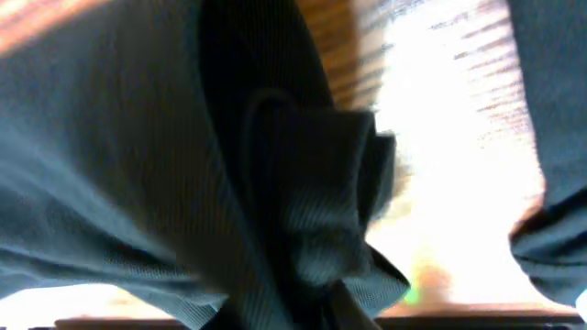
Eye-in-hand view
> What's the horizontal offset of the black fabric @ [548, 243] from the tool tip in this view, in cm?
Just about 10.4 centimetres right.
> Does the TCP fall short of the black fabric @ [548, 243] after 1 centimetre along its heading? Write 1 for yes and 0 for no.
1
